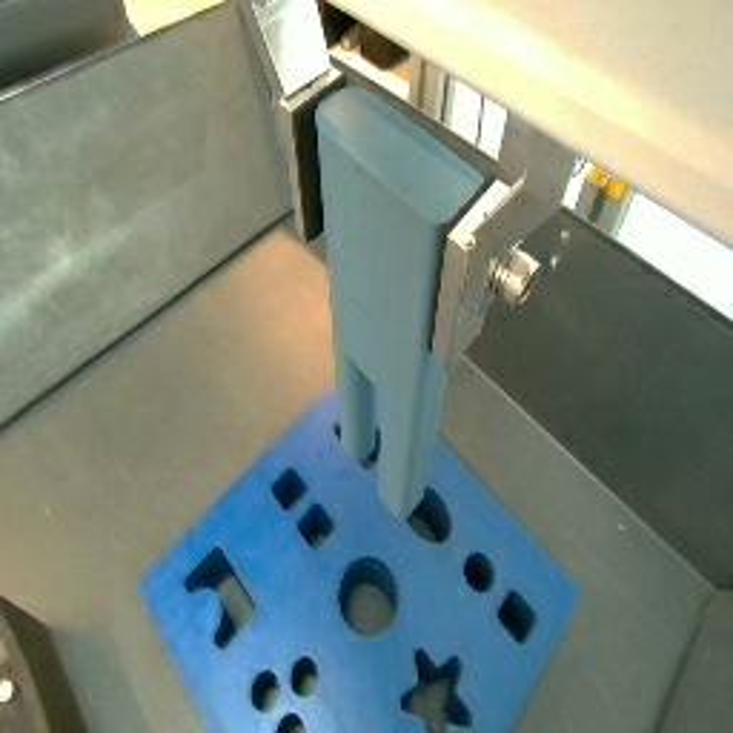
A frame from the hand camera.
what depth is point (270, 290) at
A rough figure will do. 54 centimeters
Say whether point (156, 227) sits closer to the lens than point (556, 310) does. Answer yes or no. No
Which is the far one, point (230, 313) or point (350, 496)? Point (230, 313)
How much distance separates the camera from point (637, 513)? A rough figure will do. 41 centimeters
